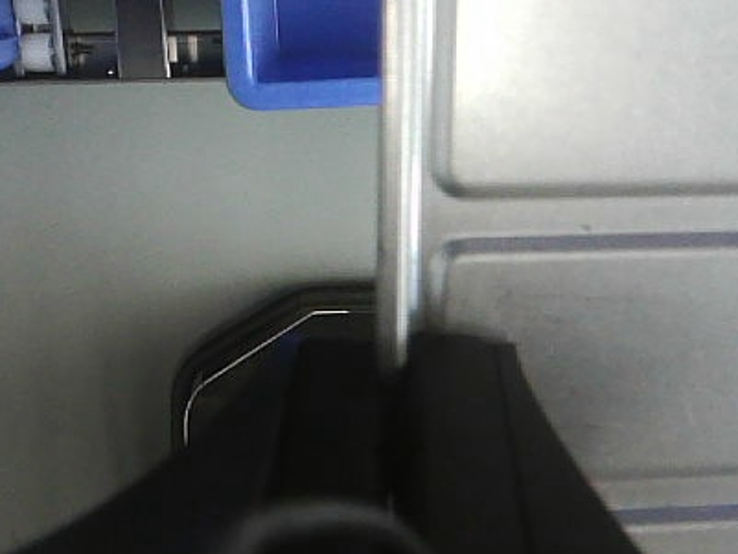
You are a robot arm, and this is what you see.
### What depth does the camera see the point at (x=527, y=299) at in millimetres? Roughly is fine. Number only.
123

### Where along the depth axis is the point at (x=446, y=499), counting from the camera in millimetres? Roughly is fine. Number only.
82

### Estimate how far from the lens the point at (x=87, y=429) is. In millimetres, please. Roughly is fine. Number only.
1003

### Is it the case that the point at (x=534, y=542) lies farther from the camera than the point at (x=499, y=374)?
no

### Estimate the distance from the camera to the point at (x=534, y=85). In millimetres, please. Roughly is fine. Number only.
113

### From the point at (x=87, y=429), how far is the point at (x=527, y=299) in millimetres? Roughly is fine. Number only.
952

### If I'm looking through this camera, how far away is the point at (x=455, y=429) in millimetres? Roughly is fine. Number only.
94

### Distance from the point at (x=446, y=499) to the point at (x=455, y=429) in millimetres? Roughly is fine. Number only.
13

